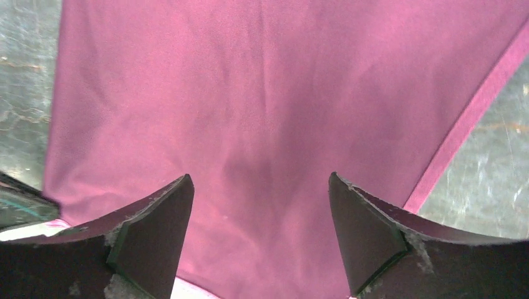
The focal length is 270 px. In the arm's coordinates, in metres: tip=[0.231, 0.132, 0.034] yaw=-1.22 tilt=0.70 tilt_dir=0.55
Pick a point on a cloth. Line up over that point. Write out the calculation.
Cloth: pixel (256, 96)
Where the gripper would land: (267, 167)
Offset right in the image ≈ -0.008 m
Offset up in the image ≈ 0.045 m
Image right, in the arm's axes = (cos(yaw), sin(yaw)) = (cos(-1.22), sin(-1.22)) = (0.344, -0.939)
Image up, in the arm's axes = (-sin(yaw), cos(yaw)) = (0.939, 0.344)
Move = offset right × image right + offset up × image up = -0.008 × (0.344, -0.939) + 0.045 × (0.939, 0.344) = (0.040, 0.023) m
Target = tip + move = (0.231, 0.132) + (0.040, 0.023) = (0.271, 0.155) m
Length of the move = √(0.040² + 0.023²) = 0.046 m
Lined up already (within 0.02 m)? 0.046 ≥ 0.02, so no
